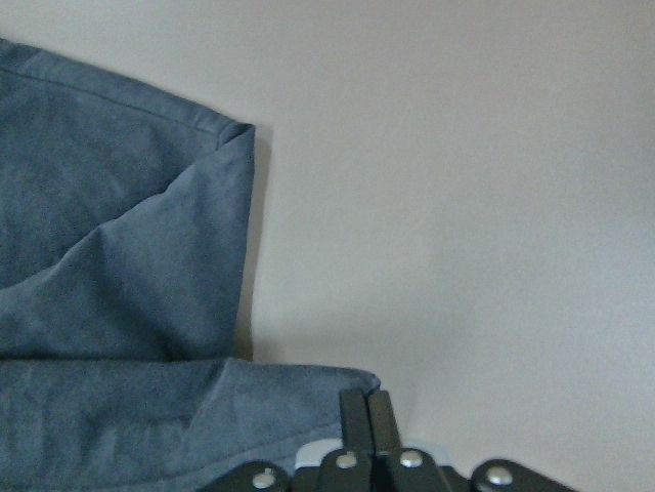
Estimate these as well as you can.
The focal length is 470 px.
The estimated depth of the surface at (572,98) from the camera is 221 mm.
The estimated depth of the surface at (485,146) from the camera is 216 mm.
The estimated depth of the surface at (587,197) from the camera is 213 mm.
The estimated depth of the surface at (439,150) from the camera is 217 mm.
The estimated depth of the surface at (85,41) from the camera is 244 mm.
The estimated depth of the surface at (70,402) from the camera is 195 mm.
